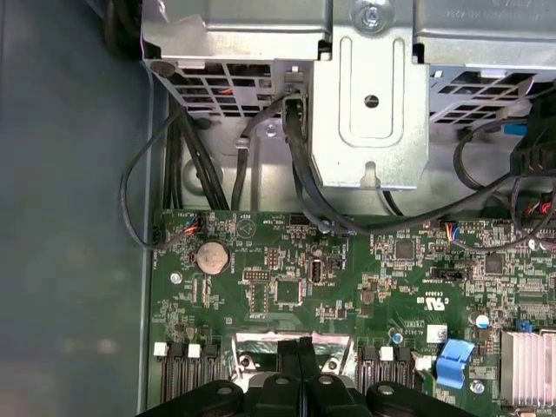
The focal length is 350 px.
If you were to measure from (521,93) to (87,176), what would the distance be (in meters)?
0.203

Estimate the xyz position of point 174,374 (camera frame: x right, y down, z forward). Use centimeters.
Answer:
(-6.4, 10.3, 21.6)

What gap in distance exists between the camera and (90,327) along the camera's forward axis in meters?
0.157

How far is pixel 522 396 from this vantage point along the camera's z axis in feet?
0.684

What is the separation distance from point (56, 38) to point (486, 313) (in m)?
0.269

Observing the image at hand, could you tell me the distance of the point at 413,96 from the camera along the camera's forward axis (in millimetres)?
141

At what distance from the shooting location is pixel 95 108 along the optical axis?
0.156 metres

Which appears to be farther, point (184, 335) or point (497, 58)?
point (184, 335)

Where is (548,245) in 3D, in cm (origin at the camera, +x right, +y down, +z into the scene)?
(17.3, 2.1, 21.7)

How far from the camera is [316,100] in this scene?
0.142m

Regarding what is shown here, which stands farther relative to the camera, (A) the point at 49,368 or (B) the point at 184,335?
(B) the point at 184,335

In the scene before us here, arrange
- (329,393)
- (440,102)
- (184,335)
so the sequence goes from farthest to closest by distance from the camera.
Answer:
(184,335), (440,102), (329,393)

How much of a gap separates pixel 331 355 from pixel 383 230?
85mm

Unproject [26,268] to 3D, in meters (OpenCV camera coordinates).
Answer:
(-0.084, 0.019, 0.115)

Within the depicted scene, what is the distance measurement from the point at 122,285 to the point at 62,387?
0.059 meters

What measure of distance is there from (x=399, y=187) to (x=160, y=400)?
7.57 inches

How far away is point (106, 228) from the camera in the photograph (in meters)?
0.170

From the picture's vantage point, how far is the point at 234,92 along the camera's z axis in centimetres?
18.6

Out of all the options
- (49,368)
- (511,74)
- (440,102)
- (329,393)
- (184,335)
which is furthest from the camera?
(184,335)

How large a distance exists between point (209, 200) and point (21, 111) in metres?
0.130

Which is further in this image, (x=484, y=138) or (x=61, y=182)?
(x=484, y=138)

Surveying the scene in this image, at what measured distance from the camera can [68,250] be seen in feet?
0.455

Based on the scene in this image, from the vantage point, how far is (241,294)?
22.1cm
